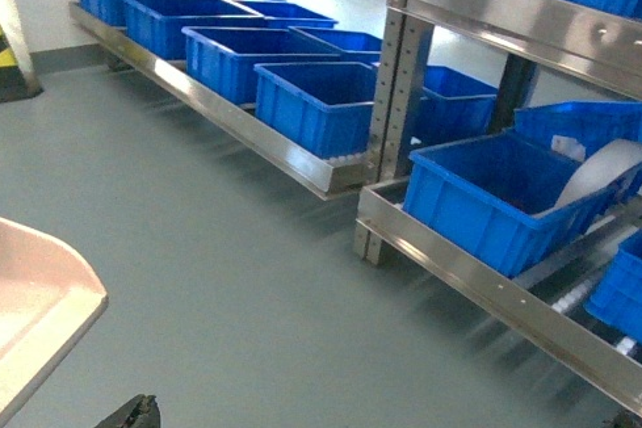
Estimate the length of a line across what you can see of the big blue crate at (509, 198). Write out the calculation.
Actual size ≈ 44.5 cm
Edges: (428, 147), (573, 239)
Size in pixels = √((573 − 428)² + (239 − 147)²) = 172 px
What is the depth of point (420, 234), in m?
1.335
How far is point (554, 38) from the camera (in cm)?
90.0
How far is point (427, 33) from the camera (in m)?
1.242
